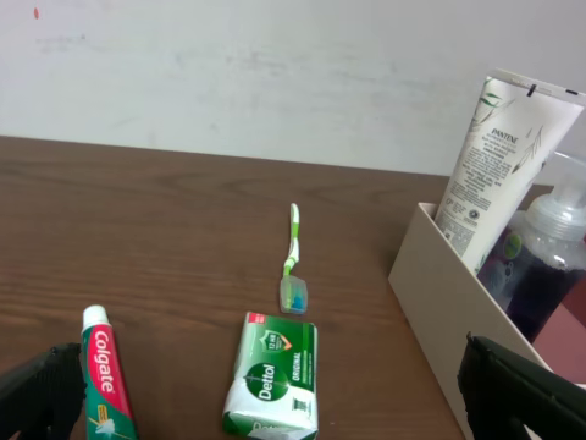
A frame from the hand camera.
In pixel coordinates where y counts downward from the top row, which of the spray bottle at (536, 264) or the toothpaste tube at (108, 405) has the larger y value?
the toothpaste tube

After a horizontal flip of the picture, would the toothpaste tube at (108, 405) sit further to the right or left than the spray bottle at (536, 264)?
right

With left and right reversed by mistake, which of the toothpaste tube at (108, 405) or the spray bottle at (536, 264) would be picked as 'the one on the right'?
the toothpaste tube

